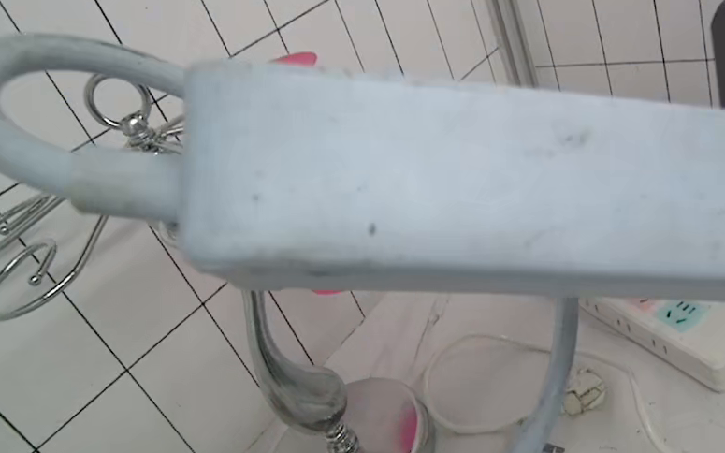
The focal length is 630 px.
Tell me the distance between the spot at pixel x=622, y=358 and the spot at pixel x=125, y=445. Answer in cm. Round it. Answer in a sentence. That's roughly 42cm.
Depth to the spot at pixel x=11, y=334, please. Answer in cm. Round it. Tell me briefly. 51cm from the camera.
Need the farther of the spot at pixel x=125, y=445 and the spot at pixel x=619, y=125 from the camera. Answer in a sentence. The spot at pixel x=125, y=445 lies farther out.
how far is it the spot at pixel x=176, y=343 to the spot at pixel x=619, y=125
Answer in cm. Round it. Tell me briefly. About 55cm.
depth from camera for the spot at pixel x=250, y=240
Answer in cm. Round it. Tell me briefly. Roughly 8cm.
